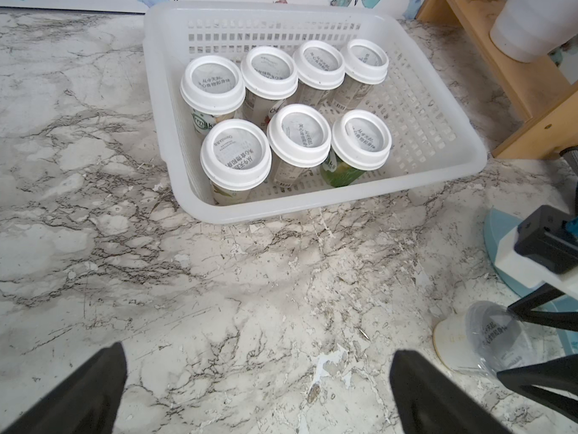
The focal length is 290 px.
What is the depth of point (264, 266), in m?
0.321
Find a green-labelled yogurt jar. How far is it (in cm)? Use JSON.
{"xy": [361, 135], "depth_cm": 32.1}
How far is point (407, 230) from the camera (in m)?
0.382
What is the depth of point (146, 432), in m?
0.238
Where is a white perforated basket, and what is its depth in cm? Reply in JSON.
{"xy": [437, 150], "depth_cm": 34.0}
